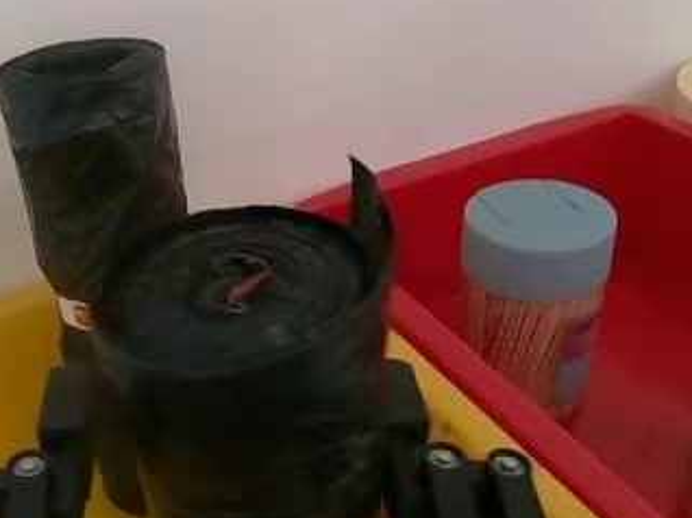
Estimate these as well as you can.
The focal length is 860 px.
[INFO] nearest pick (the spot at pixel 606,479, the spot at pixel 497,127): the spot at pixel 606,479
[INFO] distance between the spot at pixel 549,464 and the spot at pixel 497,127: 197 millimetres
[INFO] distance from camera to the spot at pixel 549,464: 232 millimetres
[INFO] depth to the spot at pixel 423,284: 381 millimetres
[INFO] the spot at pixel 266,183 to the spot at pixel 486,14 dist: 115 millimetres
